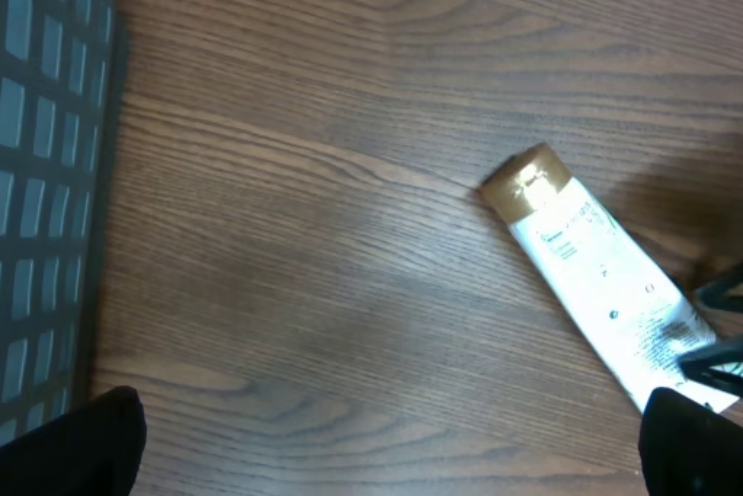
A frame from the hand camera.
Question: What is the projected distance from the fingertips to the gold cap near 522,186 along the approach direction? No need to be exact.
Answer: 208 mm

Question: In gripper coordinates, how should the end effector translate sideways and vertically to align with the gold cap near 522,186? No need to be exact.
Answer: right: 86 mm / down: 22 mm

